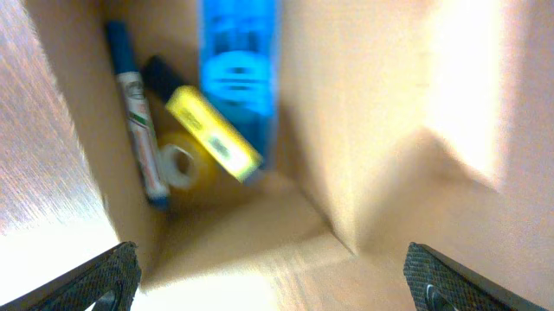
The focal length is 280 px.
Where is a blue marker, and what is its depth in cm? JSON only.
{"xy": [127, 76], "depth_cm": 20.7}
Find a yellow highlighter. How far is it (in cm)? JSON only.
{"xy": [189, 107], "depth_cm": 20.8}
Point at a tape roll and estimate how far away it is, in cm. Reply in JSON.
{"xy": [187, 163], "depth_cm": 23.0}
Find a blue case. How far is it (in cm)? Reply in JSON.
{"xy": [239, 22], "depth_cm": 21.6}
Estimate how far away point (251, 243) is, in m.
0.200
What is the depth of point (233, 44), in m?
0.216
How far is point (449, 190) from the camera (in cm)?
32.1
